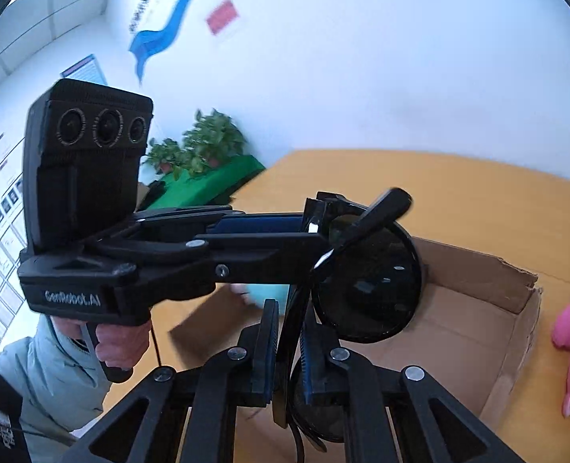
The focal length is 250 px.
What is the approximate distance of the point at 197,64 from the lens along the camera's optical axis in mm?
1058

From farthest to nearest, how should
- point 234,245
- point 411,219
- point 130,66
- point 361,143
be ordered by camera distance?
point 130,66
point 361,143
point 411,219
point 234,245

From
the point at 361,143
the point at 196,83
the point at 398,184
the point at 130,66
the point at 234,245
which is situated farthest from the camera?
the point at 130,66

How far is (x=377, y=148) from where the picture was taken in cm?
77.5

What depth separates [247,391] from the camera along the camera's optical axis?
0.205 feet

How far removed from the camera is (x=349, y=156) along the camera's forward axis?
33.03 inches

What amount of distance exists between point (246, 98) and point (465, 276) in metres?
1.127

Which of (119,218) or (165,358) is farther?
(165,358)

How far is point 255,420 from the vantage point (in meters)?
0.275

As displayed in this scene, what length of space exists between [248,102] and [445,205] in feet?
3.170

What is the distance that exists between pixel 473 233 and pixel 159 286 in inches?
19.95

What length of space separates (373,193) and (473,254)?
0.374m

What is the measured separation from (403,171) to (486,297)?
46.8 cm

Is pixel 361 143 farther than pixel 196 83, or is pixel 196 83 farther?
pixel 196 83

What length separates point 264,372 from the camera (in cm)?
7.0

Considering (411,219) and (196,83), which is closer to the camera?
(411,219)

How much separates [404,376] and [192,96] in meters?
1.651

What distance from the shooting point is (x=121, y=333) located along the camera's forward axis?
0.134 m

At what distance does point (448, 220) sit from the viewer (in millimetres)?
429

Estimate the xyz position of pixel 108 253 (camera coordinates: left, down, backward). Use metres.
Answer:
(0.085, 0.009, -0.094)

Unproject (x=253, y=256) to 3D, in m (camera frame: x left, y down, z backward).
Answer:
(0.013, 0.010, -0.099)

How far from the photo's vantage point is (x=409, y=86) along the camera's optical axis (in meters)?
0.543

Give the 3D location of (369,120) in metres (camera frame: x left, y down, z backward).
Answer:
(-0.278, -0.373, -0.722)
